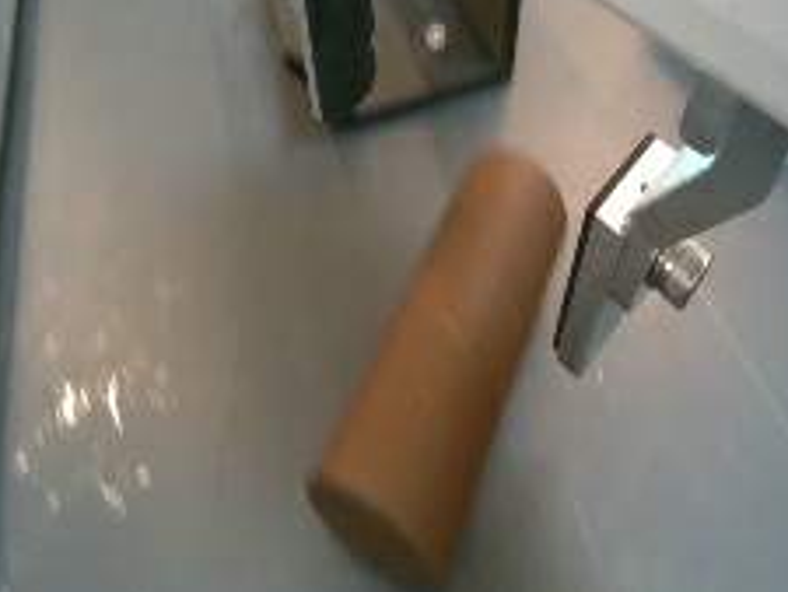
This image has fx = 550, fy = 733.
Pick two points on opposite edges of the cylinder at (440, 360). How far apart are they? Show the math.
Actual size ~ 3.6 cm
Edge pixels: (382, 341), (508, 383)
Size in pixels = sqrt((508 - 382)**2 + (383 - 341)**2) = 133 px
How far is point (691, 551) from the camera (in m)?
0.160
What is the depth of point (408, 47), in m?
0.265
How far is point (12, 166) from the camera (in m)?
0.239
